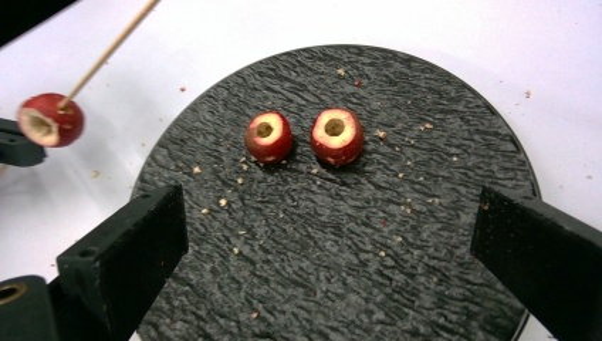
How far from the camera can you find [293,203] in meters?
0.172

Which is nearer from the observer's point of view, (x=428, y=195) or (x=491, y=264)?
(x=491, y=264)

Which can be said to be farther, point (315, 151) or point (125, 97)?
point (125, 97)

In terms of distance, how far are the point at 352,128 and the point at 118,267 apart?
0.416 feet

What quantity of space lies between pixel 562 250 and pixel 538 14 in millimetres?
217

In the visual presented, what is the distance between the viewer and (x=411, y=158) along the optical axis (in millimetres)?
166

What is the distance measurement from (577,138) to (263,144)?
0.169m

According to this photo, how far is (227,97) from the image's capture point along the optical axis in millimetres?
209

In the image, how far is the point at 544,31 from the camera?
20.1 centimetres

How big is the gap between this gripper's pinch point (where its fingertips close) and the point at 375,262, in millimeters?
57

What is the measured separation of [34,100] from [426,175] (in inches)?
8.68

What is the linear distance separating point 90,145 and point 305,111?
18.0 cm

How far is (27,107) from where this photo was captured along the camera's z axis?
171 mm

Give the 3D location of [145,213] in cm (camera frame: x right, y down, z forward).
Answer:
(-3.7, 1.0, 7.3)

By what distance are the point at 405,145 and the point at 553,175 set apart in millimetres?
75

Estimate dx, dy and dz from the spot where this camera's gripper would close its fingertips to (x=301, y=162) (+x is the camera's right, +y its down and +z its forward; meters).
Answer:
(-0.008, -0.011, 0.070)

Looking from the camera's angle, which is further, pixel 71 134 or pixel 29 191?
pixel 29 191

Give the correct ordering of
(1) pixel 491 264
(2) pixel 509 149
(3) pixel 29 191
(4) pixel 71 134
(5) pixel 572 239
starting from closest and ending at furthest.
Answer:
(5) pixel 572 239
(1) pixel 491 264
(2) pixel 509 149
(4) pixel 71 134
(3) pixel 29 191

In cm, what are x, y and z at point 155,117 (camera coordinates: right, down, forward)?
(-11.5, -4.2, 24.5)

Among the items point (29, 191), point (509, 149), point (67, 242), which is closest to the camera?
point (509, 149)

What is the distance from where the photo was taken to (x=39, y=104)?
172mm

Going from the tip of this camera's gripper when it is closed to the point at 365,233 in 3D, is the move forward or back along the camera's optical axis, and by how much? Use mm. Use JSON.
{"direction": "forward", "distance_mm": 42}

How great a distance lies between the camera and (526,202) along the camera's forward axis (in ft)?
0.249

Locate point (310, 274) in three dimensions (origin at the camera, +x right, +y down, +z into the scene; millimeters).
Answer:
(5, 51, 150)

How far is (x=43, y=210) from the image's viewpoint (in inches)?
8.74

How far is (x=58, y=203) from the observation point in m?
0.222

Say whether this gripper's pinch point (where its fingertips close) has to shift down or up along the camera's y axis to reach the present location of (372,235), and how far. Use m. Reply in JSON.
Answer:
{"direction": "down", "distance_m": 0.026}
